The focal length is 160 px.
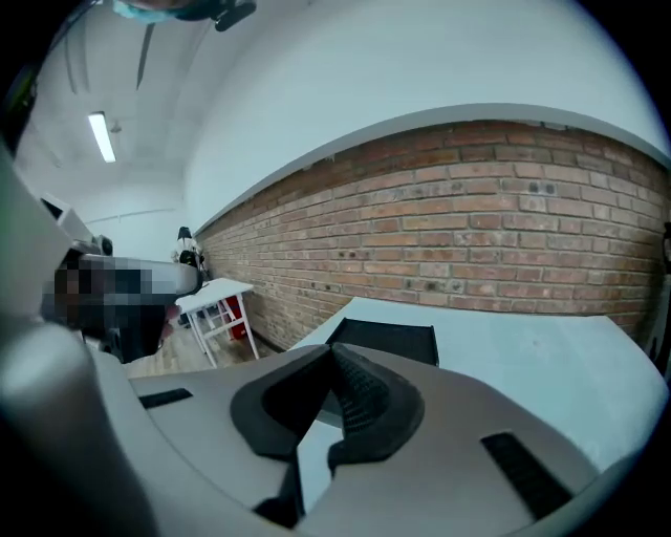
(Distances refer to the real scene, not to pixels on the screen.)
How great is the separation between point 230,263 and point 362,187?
1659 millimetres

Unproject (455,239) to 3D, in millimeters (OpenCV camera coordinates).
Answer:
(425, -96, 478)

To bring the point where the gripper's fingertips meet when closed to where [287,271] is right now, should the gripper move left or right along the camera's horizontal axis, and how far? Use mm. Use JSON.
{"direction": "left", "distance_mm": 306}

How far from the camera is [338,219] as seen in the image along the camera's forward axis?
0.725 meters

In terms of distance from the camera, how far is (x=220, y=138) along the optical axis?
3.283 ft

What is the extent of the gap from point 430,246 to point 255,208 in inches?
45.98

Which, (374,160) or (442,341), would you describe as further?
(374,160)

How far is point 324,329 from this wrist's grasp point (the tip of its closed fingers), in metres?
0.444

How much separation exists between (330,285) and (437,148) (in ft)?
2.527

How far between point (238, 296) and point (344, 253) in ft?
2.904

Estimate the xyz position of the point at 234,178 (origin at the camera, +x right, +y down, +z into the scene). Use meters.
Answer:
(-0.731, -0.637, 0.946)

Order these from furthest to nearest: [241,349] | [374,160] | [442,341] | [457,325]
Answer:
[241,349] > [374,160] > [457,325] > [442,341]

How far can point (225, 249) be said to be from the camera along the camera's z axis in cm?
160.0

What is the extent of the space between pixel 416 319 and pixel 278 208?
962 millimetres

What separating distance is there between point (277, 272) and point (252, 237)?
399 millimetres

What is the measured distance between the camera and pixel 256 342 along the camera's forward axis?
156.2cm

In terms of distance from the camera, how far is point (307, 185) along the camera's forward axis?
775 millimetres

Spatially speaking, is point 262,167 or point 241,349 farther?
point 241,349

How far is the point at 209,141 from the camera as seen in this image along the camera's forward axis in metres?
1.173

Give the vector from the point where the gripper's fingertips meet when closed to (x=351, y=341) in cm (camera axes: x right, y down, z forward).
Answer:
(4.6, 12.5, 25.0)

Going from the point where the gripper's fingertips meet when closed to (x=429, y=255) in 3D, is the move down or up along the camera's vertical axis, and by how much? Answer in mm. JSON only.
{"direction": "up", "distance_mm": 96}

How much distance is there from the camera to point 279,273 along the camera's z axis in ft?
3.516

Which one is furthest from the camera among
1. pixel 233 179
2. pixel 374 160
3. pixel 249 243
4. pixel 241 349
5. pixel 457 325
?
pixel 241 349

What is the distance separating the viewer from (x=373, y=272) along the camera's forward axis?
26.98 inches

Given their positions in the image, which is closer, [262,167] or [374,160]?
[374,160]

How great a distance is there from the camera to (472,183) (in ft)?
1.311

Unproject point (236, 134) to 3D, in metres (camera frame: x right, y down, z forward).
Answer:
(-0.724, -0.966, 0.843)
